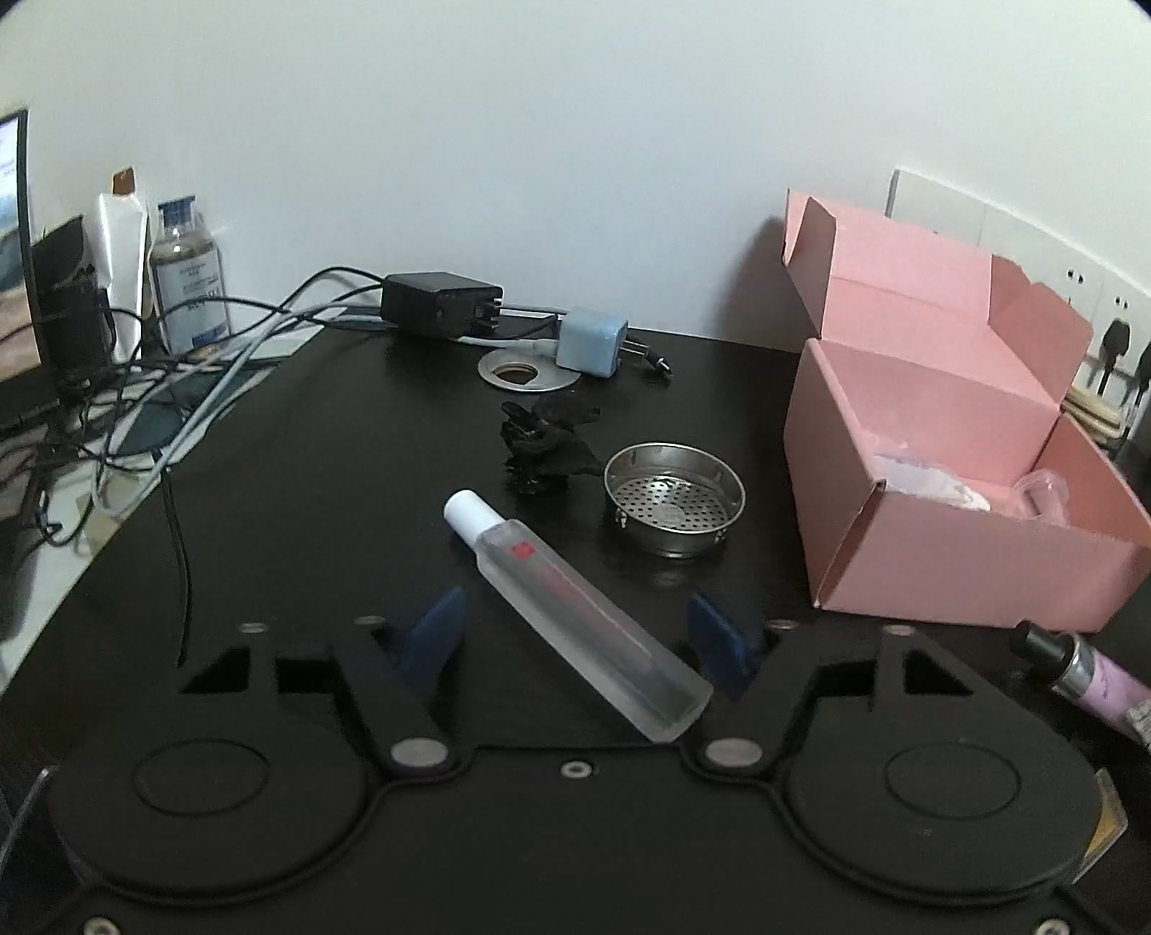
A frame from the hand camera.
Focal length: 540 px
Estimate the camera's range to the metal strainer cup near 677,498. (Unit: m) Round it. Tell me briefly.
Looks like 0.22 meters.
What's the 3D distance the metal strainer cup near 677,498 to the bottle near 625,664, in m? Round it. Tell me briefly.
0.10 meters or so.
I need the width of the bottle near 625,664. (Unit: m) Round it. Tell me briefly.
Maybe 0.02 meters.
gripper aperture needed for the metal strainer cup near 677,498, in m? Round it. Tell me briefly.
Around 0.06 meters across.
Give the depth of the pink box near 936,352 relative to the camera. (Unit: m) Round it. Tell me briefly.
Its depth is about 0.25 meters.
